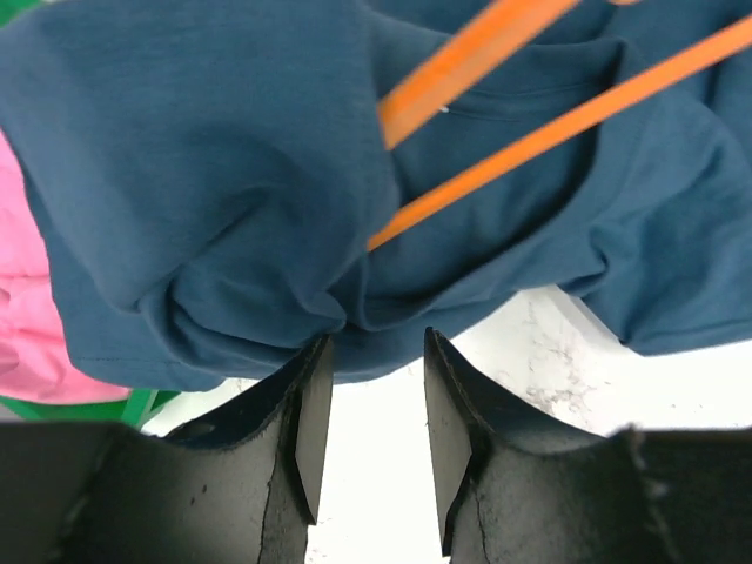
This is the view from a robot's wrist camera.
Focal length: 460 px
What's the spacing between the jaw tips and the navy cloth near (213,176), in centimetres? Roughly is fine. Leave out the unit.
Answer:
8
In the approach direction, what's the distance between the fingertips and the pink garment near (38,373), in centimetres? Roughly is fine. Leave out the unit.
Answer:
7
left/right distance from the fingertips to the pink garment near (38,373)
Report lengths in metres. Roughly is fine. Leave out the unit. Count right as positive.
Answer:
-0.24
